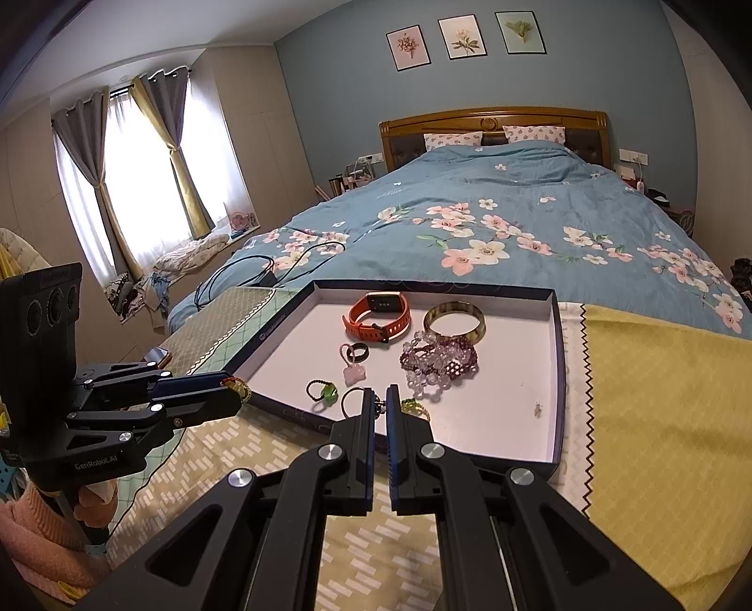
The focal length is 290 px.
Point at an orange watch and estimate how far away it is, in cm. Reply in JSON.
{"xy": [374, 302], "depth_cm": 33.0}
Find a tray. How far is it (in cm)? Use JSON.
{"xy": [487, 416], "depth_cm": 19.8}
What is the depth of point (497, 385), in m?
0.218
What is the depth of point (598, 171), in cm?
115.4
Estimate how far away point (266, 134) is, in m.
2.144
